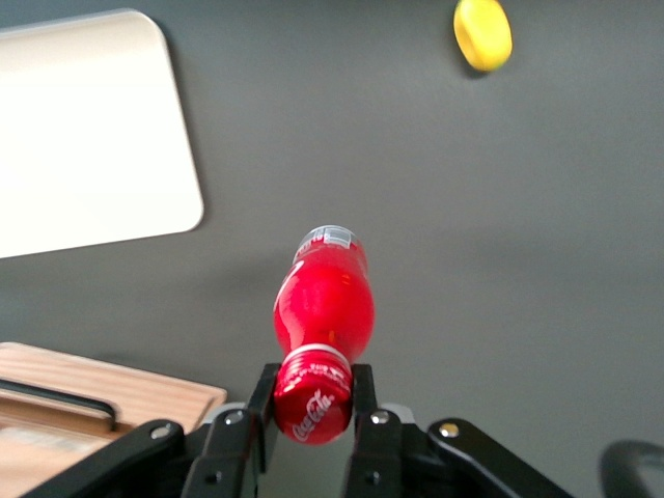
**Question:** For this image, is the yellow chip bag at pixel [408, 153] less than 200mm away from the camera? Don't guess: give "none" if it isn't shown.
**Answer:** none

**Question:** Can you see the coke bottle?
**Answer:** yes

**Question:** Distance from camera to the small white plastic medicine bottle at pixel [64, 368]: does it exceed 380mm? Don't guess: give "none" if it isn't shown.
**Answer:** none

